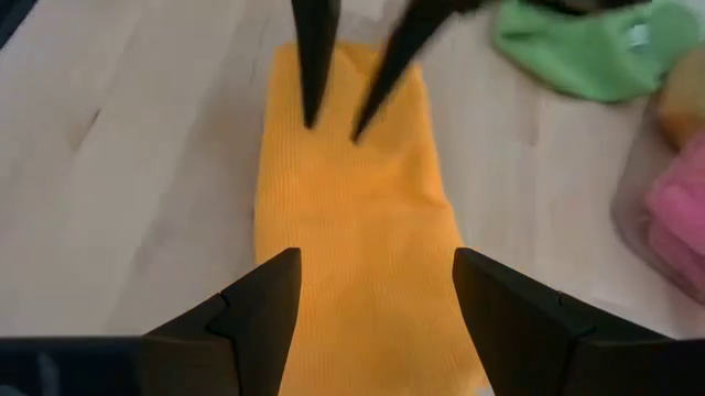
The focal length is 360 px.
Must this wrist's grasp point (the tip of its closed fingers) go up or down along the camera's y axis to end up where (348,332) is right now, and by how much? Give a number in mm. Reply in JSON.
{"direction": "down", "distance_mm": 40}

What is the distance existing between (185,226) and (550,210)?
239 mm

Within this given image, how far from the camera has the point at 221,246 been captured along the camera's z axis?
18.6cm

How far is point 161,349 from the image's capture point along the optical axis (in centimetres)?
3.9

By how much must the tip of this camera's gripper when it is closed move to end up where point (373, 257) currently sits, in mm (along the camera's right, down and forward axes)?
(2, 10, 65)

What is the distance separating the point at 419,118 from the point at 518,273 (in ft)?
0.423

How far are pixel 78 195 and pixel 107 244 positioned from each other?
3.0cm

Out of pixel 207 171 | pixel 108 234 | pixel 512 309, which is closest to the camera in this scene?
pixel 512 309

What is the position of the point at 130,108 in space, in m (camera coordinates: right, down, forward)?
(-0.122, -0.051, 0.198)

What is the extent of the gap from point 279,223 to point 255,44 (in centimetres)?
13.2

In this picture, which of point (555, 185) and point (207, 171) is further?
point (555, 185)

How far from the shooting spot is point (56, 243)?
16.7 cm

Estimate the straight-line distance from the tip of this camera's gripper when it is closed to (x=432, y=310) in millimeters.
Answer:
69

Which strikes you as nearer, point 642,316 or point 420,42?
point 420,42

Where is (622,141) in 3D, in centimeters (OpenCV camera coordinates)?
(23.2, -5.0, 29.8)

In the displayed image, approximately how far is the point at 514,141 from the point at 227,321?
10.20 inches

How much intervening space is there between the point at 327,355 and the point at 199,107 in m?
0.155

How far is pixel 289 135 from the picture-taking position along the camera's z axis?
0.604ft

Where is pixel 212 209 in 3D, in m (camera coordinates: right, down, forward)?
(-0.074, 0.005, 0.191)

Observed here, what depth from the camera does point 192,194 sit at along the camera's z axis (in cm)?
19.2

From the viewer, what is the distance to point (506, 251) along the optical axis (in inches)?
9.14

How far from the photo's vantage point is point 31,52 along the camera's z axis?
0.634 ft

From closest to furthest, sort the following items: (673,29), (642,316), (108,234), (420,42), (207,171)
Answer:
(420,42), (108,234), (207,171), (642,316), (673,29)

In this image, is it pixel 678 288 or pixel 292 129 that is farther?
pixel 678 288

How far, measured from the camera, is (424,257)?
178mm

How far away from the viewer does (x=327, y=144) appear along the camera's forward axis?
189 mm

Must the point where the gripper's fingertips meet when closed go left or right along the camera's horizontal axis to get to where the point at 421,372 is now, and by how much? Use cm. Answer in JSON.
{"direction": "right", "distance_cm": 2.0}
